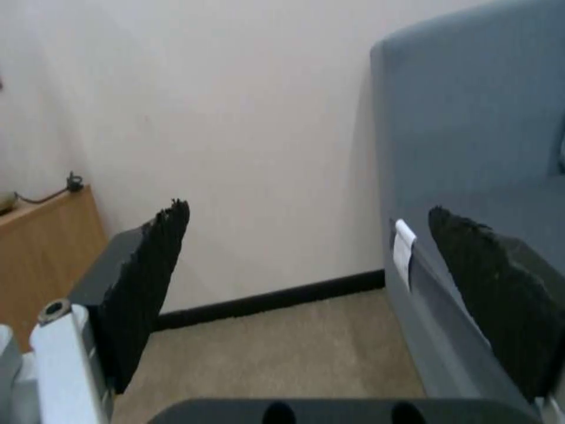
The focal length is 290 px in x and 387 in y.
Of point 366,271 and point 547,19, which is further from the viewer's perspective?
point 366,271

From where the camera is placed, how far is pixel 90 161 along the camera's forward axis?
867 mm

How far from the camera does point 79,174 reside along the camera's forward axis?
87.4 centimetres

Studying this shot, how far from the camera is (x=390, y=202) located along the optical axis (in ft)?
2.396

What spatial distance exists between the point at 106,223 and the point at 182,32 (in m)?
0.506

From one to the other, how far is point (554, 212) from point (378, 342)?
1.457ft

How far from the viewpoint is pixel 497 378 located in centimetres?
30.5

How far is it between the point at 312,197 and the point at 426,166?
32.7 cm

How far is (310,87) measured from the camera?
31.58 inches

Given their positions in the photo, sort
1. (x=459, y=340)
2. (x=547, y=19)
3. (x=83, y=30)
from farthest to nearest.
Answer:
(x=83, y=30) > (x=547, y=19) > (x=459, y=340)

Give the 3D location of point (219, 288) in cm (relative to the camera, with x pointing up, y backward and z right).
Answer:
(-18.9, -95.4, -21.3)

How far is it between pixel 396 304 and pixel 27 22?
1166 mm

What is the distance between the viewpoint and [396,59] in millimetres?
650

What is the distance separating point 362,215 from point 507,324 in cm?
82.6

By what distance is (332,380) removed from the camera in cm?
70.5

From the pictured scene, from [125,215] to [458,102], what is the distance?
0.955 meters

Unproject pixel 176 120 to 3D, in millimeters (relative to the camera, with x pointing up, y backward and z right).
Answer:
(205, -836, -313)

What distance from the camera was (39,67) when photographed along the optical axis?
0.814 meters

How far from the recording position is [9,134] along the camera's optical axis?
0.853m

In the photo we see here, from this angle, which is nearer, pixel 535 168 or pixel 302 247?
pixel 535 168

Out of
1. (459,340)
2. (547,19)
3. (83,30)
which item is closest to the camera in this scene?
(459,340)

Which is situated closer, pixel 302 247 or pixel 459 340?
pixel 459 340

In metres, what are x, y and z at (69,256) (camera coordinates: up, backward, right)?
(-0.081, -0.705, -0.531)
